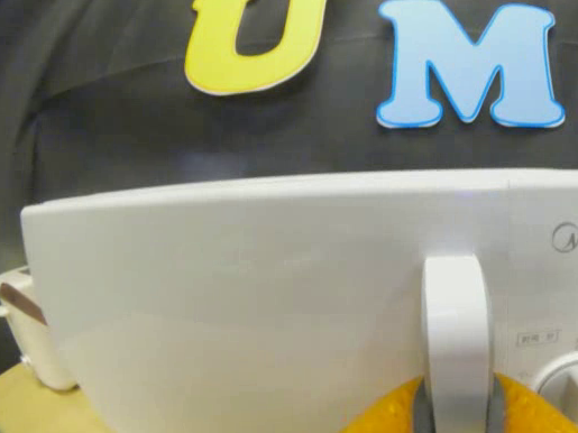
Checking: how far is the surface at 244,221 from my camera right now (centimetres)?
15.7 cm.

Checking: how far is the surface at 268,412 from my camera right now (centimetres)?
16.6 cm.

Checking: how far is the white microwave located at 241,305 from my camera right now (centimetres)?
16.2 cm.

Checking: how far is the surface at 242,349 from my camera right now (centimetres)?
16.6 cm.

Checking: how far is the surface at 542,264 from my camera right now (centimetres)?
11.6 cm.

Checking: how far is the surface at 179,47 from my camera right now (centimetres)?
72.0 cm.

